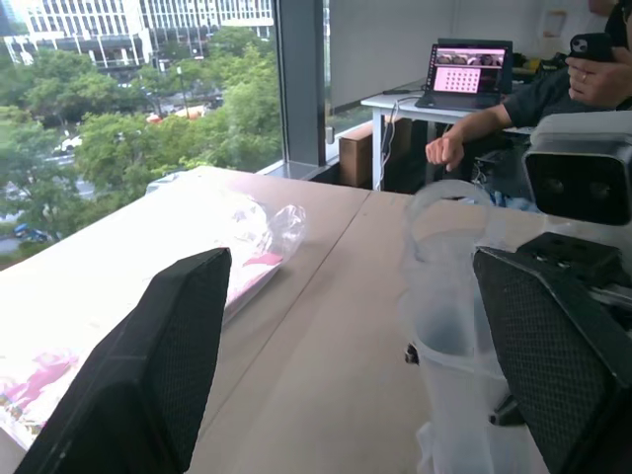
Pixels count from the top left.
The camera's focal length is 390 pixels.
Please give distance of the laptop located at (464, 74) from the spot at (291, 255). Measure in centimetres. Number only. -> 125.1
Which is the far one, the laptop located at (464, 74) or the spot at (164, 292)? -> laptop located at (464, 74)
The spot at (325, 378) from the spot at (335, 373), distance? Measure in centimetres. Number only. -> 1.0
Check whether the spot at (335, 373) lies at a greater depth than the spot at (291, 255). -> No.
How far is the spot at (31, 264) to the spot at (302, 368)? Measure in centimetres. Number only. -> 39.1
From the camera, how far is the spot at (23, 320)? Measure in centimetres. Number only. -> 39.7
distance from camera to the spot at (302, 368)? Measure in centimetres. Number only. -> 35.5
Now determine: the spot at (31, 264) or the spot at (325, 378), which is farther from the camera? -> spot at (31, 264)
